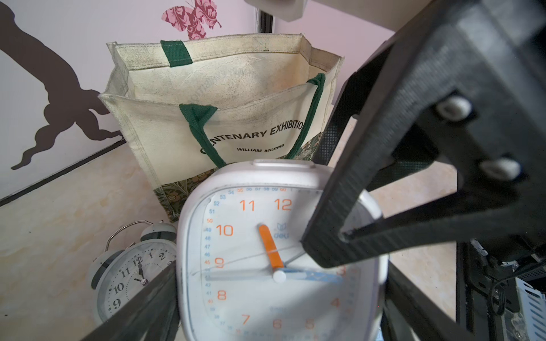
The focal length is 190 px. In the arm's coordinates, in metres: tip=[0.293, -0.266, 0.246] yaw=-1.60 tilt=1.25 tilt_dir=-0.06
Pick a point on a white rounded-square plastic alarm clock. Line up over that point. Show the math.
White rounded-square plastic alarm clock: at (236, 295)
Going straight down, the gripper lands at: (275, 270)
Gap right in the image ≈ -0.017 m
Gap up in the image ≈ -0.012 m
Image right, in the arm's axes = (cos(yaw), sin(yaw)) = (cos(-1.60), sin(-1.60)) = (-0.029, -1.000)
Image up, in the arm's axes = (-sin(yaw), cos(yaw)) = (1.000, -0.029)
Move = gap right × image right + gap up × image up = -0.017 × (-0.029, -1.000) + (-0.012) × (1.000, -0.029) = (-0.012, 0.017) m
New position = tip + move = (0.293, -0.266) + (-0.012, 0.017) = (0.281, -0.249) m
Length of the move = √((-0.012)² + 0.017²) = 0.021 m
Lined up before moving (within 0.02 m)? 0.021 ≥ 0.02, so no
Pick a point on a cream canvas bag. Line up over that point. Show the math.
Cream canvas bag: at (165, 139)
Going straight down, the gripper lands at: (275, 270)
Gap right in the image ≈ -0.133 m
Gap up in the image ≈ 0.157 m
Image right, in the arm's axes = (cos(yaw), sin(yaw)) = (cos(-1.60), sin(-1.60)) = (-0.029, -1.000)
Image up, in the arm's axes = (-sin(yaw), cos(yaw)) = (1.000, -0.029)
Move = gap right × image right + gap up × image up = -0.133 × (-0.029, -1.000) + 0.157 × (1.000, -0.029) = (0.161, 0.128) m
New position = tip + move = (0.293, -0.266) + (0.161, 0.128) = (0.454, -0.138) m
Length of the move = √(0.161² + 0.128²) = 0.206 m
Lined up before moving (within 0.02 m)? 0.206 ≥ 0.02, so no
